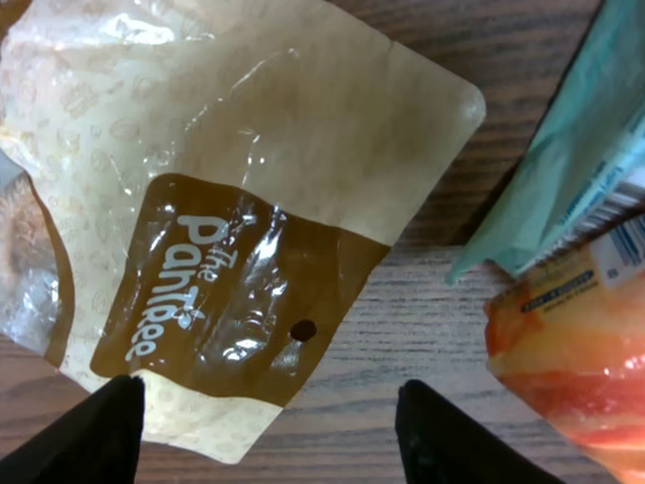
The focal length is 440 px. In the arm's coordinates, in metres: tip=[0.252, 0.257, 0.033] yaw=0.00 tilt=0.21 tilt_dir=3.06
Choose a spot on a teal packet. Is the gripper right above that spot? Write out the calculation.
Teal packet: at (618, 147)
Going straight down, the gripper lands at: (298, 315)
Error right in the image ≈ 0.059 m
Error up in the image ≈ 0.054 m
Image right, in the arm's axes = (cos(yaw), sin(yaw)) = (cos(0.00), sin(0.00)) = (1.000, 0.000)
Image up, in the arm's axes = (-sin(yaw), cos(yaw)) = (0.000, 1.000)
Move = error right · image right + error up · image up = 0.059 · (1.000, 0.000) + 0.054 · (0.000, 1.000) = (0.059, 0.054) m
Goal = tip + move = (0.252, 0.257) + (0.059, 0.054) = (0.311, 0.311) m
Distance to move = √(0.059² + 0.054²) = 0.080 m
Lined up (within 0.02 m)? 0.080 ≥ 0.02, so no
